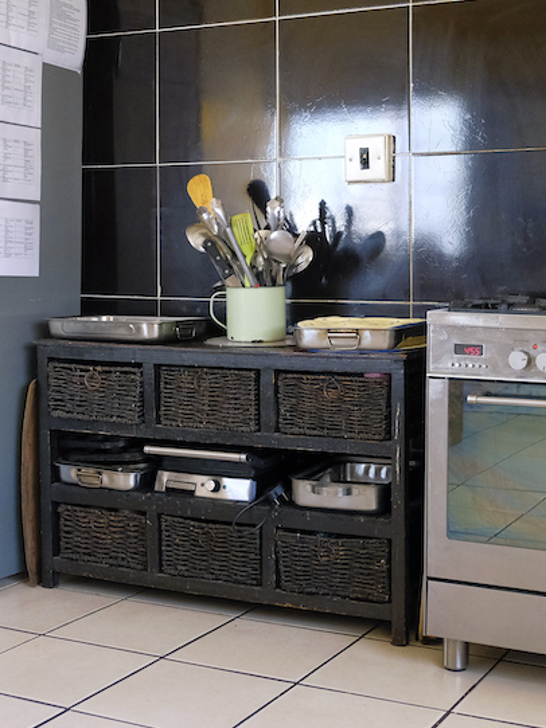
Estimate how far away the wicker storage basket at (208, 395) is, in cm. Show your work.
Edge pixels: (159, 395), (258, 401)
Real span: about 25.9 cm
Span in the image = sqrt((258 - 159)^2 + (401 - 395)^2) = 99 px
Focal length: about 1080 px
Depth = focal length * real span / span in the image = 1080 * 25.9 / 99 = 282.5 cm
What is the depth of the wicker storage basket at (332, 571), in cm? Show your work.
Edge pixels: (277, 562), (389, 572)
Real span: about 27.3 cm
Span in the image = sqrt((389 - 277)^2 + (572 - 562)^2) = 112 px
Depth = focal length * real span / span in the image = 1080 * 27.3 / 112 = 263.2 cm
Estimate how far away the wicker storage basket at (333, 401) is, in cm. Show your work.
Edge pixels: (276, 402), (390, 406)
Real span: about 27.7 cm
Span in the image = sqrt((390 - 276)^2 + (406 - 402)^2) = 114 px
Depth = focal length * real span / span in the image = 1080 * 27.7 / 114 = 262.4 cm
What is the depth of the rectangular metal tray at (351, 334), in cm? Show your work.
Edge pixels: (293, 332), (426, 332)
Real span: about 32.9 cm
Span in the image = 426 - 293 = 133 px
Depth = focal length * real span / span in the image = 1080 * 32.9 / 133 = 267.2 cm
